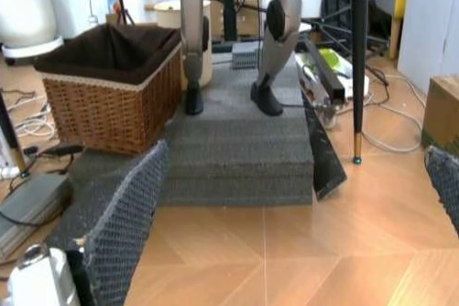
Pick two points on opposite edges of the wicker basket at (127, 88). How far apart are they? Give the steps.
True size: about 42.9 cm
Edge pixels: (45, 88), (180, 88)
Size in pixels = 180 - 45 = 135 px
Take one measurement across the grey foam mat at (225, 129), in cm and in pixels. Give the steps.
True size: about 48.6 cm
Edge pixels: (165, 129), (307, 129)
Size in pixels = 307 - 165 = 142 px
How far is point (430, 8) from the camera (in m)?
1.347
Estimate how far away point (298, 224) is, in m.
0.834
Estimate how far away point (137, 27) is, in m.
1.149
